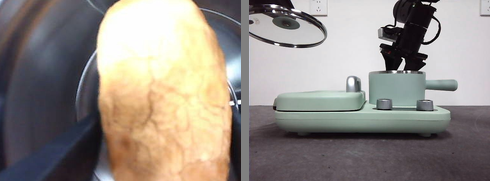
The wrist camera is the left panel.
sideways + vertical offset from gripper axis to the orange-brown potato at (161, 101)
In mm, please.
2 mm left; 22 mm up

